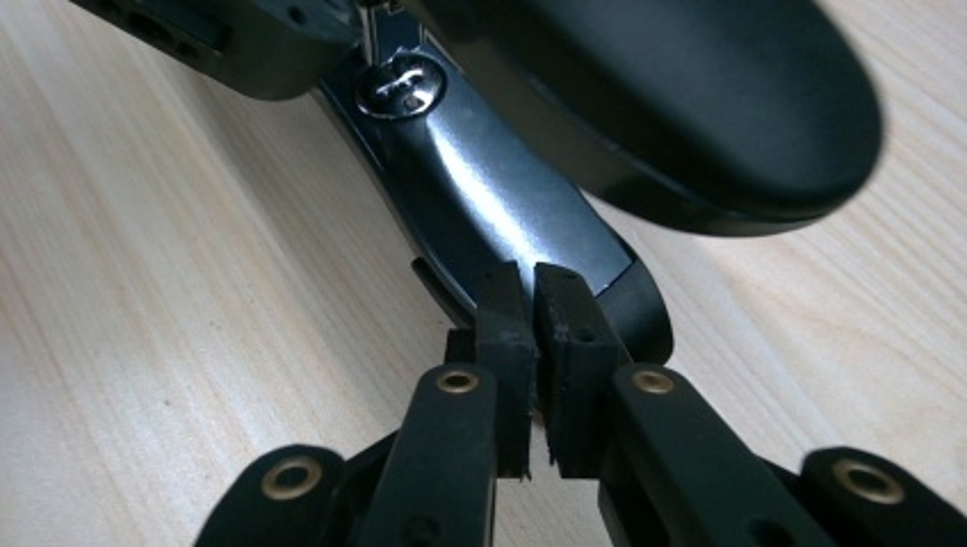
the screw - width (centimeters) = 2.5
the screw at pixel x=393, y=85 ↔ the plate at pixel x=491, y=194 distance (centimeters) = 4.5
